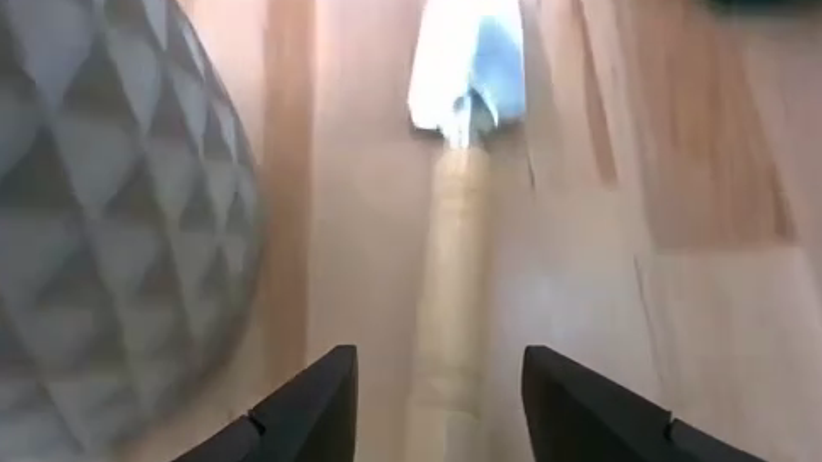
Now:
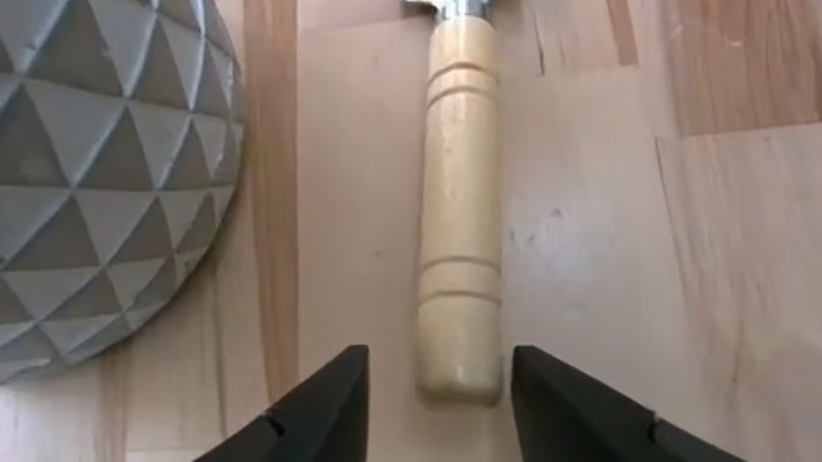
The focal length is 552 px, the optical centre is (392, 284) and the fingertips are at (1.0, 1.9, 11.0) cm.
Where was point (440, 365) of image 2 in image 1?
out of view
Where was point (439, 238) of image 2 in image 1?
[431, 340]
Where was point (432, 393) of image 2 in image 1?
out of view
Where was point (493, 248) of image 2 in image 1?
[479, 355]
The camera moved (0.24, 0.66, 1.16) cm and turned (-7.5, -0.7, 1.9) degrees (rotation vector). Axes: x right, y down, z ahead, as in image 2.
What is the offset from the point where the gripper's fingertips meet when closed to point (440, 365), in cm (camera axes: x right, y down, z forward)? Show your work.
Match in image 1: out of view, so can't triangulate
Estimated depth ≈ 11.0 cm
Right of the camera = (x - centre x) × depth / focal length = (440 - 392) × 11.0 / 552 = 1.0 cm
Down from the camera = (y - centre y) × depth / focal length = (365 - 284) × 11.0 / 552 = 1.6 cm
Offset = (right, down, depth) - fingertips = (1.0, 1.6, 11.0) - (1.0, 1.9, 11.0) = (0.0, -0.3, 0.0) cm
Between the fingers? yes
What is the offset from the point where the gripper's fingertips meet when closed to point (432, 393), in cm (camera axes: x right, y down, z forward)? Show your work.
Match in image 1: out of view, so can't triangulate
Estimated depth ≈ 11.1 cm
Right of the camera = (x - centre x) × depth / focal length = (432 - 392) × 11.1 / 552 = 0.8 cm
Down from the camera = (y - centre y) × depth / focal length = (393 - 284) × 11.1 / 552 = 2.2 cm
Offset = (right, down, depth) - fingertips = (0.8, 2.2, 11.1) - (1.0, 1.9, 11.0) = (-0.2, 0.3, 0.1) cm
Between the fingers? yes
